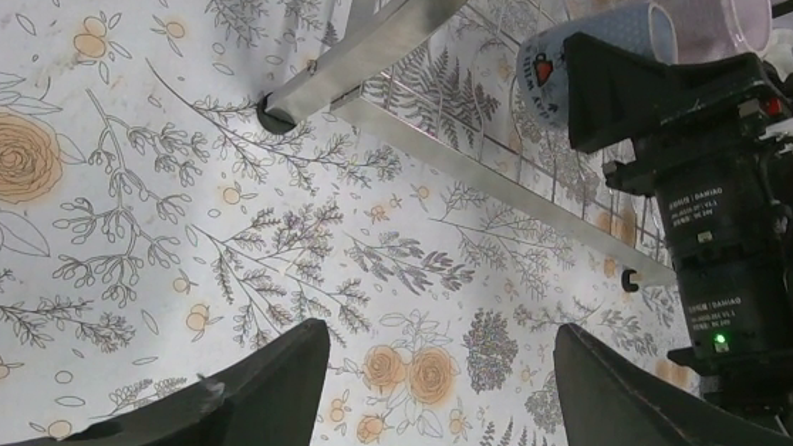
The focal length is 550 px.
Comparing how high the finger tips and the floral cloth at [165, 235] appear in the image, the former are lower.
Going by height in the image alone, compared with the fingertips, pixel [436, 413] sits lower.
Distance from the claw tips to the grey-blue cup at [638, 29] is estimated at 26 centimeters.
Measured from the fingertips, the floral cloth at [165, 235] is 19 centimeters away.
